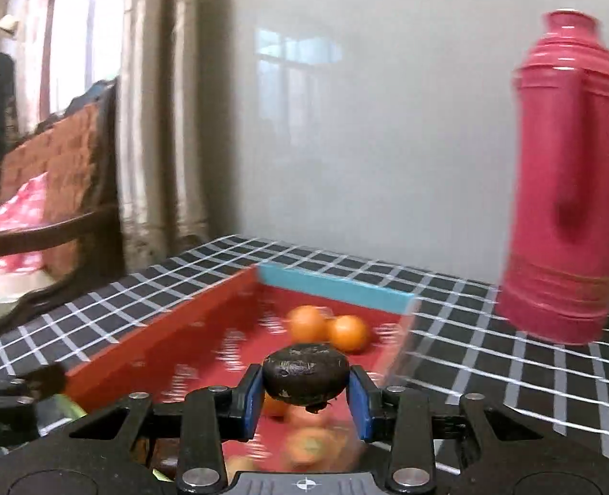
Tell me how far into the scene the red cardboard tray at (153, 347) sits, measured from the camera. (Unit: mm) Roughly is fine. Return JSON.
Answer: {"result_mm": 249}
Tell me how far into the scene the pink thermos at (568, 186) sits, measured from the camera. (Unit: mm) Roughly is fine. Return JSON.
Answer: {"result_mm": 246}
Tell me how far into the scene point (284, 12) sits, measured from the camera. (Unit: mm) Roughly is fine. Return JSON.
Answer: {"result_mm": 557}
